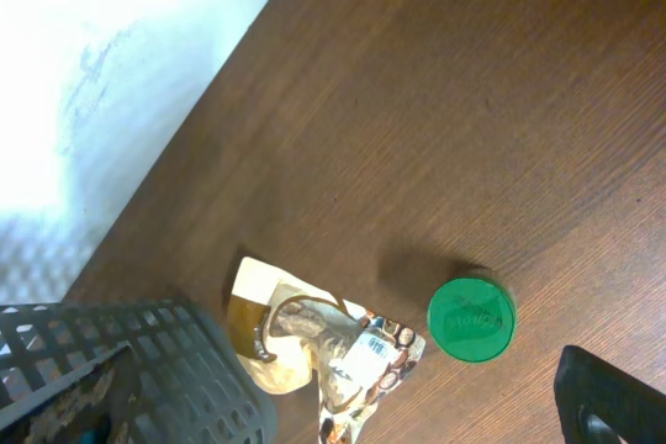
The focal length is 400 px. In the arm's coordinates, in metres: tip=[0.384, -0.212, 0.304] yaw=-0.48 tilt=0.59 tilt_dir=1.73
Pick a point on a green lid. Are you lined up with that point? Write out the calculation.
Green lid: at (471, 315)
Going straight down, the gripper lands at: (463, 276)
Error right in the image ≈ 0.006 m
Error up in the image ≈ -0.029 m
Image right, in the arm's axes = (cos(yaw), sin(yaw)) = (cos(-0.48), sin(-0.48)) = (0.887, -0.462)
Image up, in the arm's axes = (-sin(yaw), cos(yaw)) = (0.462, 0.887)
Move = error right × image right + error up × image up = 0.006 × (0.887, -0.462) + (-0.029) × (0.462, 0.887) = (-0.008, -0.028) m
Target = tip + move = (0.384, -0.212) + (-0.008, -0.028) = (0.376, -0.240) m
Length of the move = √((-0.008)² + (-0.028)²) = 0.029 m
Lined up (within 0.02 m)? 0.029 ≥ 0.02, so no
